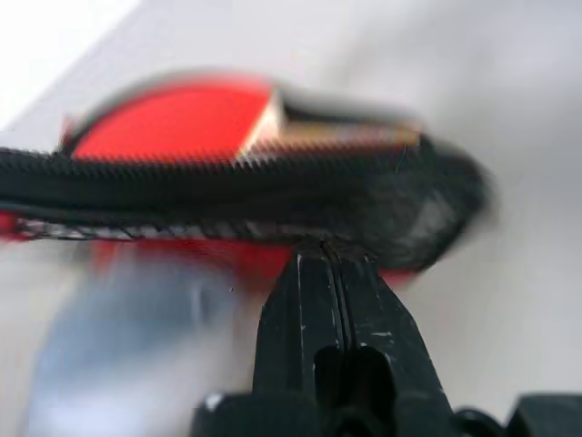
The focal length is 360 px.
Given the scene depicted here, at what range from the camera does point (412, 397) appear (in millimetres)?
54

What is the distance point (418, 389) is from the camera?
2.21 inches

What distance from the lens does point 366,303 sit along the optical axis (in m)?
0.067

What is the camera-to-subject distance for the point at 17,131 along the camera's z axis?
332 mm

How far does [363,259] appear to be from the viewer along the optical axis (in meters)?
0.079

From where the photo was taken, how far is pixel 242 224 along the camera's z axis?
102 mm

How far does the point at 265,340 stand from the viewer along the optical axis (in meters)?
0.063

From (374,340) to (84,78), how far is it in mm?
402

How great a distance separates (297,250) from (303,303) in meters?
0.019

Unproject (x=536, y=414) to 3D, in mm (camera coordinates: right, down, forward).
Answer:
(35, 28, 51)

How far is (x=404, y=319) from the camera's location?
6.5 cm

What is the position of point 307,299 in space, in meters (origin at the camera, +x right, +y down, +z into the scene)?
(0.003, 0.015, 0.066)

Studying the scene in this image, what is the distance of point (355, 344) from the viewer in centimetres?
6.1

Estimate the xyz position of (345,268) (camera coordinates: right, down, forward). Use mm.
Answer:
(11, 10, 75)
